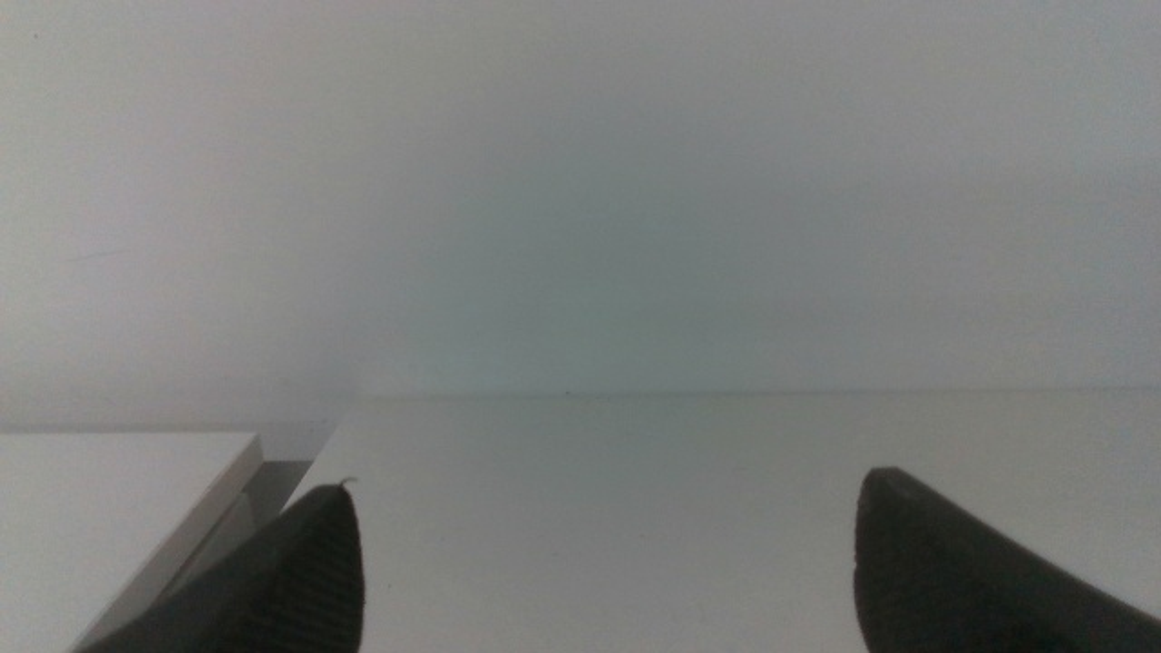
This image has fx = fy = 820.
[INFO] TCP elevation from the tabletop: 8 inches
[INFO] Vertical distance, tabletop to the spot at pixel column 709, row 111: 9 inches
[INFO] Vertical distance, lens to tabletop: 11 inches
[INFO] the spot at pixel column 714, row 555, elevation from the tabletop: 0 inches
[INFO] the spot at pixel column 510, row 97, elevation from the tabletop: 9 inches
